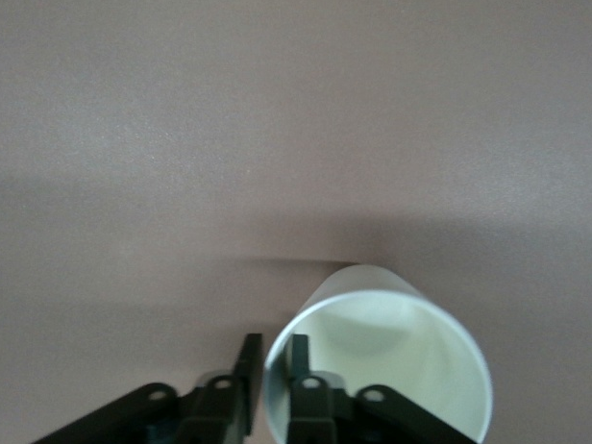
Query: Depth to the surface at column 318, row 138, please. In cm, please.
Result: about 20.2 centimeters
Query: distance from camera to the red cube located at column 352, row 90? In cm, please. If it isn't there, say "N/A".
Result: N/A
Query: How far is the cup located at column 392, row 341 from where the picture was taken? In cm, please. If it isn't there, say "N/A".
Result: about 19.4 centimeters
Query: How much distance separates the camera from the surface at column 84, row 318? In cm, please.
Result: about 20.7 centimeters
